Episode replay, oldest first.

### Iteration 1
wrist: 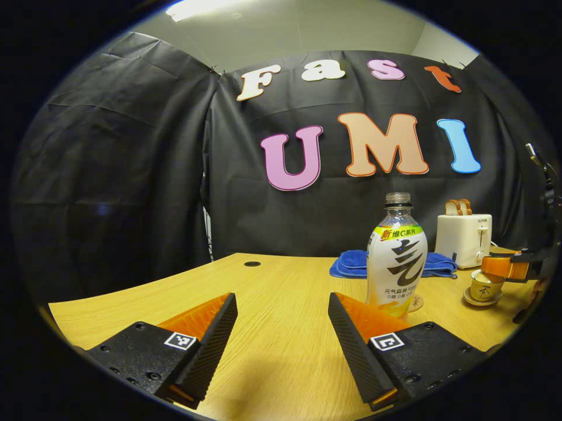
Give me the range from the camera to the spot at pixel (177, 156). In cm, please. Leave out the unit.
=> 79.1
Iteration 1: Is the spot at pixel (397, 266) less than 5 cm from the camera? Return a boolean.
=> false

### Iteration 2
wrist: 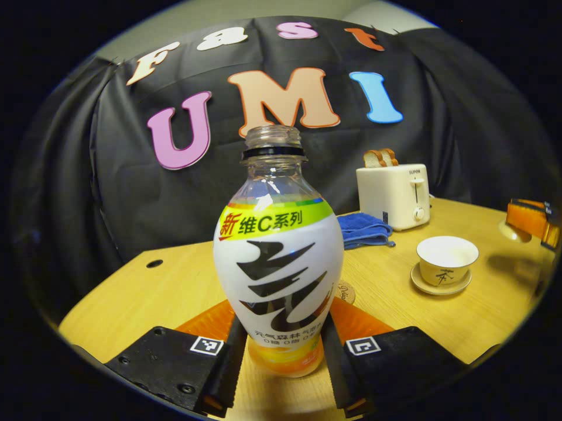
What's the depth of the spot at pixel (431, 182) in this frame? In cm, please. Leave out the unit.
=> 64.4

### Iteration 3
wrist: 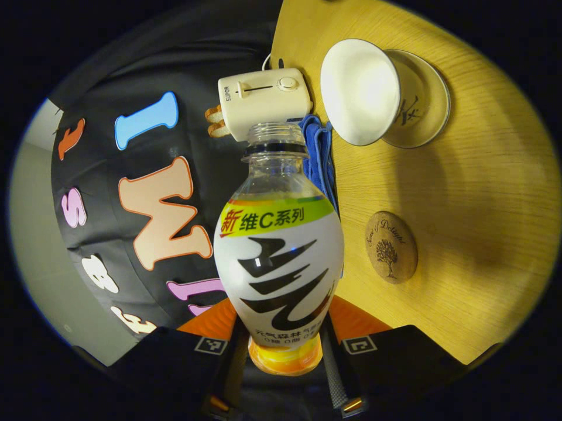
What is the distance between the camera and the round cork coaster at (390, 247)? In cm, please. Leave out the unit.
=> 20.7
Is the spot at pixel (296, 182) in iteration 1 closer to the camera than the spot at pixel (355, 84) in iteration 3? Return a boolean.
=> false

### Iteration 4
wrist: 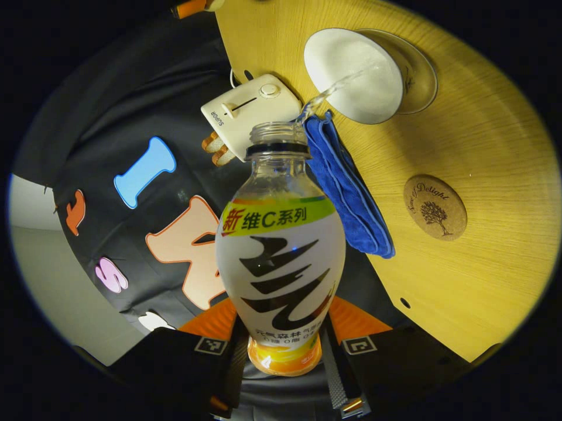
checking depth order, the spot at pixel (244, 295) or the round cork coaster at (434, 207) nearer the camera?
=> spot at pixel (244, 295)
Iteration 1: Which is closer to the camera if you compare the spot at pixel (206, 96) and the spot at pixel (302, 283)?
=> spot at pixel (302, 283)
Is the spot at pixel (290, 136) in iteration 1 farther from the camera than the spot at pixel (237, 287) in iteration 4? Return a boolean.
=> true
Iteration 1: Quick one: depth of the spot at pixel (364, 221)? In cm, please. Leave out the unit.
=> 72.8
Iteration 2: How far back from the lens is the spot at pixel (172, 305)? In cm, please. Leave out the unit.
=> 24.5
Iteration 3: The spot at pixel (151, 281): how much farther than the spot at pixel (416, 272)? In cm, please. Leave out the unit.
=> 44.9
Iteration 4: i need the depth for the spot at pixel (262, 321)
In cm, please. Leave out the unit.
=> 7.3
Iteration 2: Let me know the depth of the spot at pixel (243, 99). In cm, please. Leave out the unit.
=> 55.3
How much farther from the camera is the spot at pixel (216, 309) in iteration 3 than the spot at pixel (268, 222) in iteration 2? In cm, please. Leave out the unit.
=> 3.1
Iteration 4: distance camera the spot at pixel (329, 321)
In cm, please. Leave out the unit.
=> 8.8
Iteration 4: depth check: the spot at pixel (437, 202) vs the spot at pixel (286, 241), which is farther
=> spot at pixel (437, 202)
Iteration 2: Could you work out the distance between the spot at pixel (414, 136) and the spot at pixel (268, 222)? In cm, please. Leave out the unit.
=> 87.6
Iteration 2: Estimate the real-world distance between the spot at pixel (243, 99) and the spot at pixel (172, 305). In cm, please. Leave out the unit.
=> 71.0
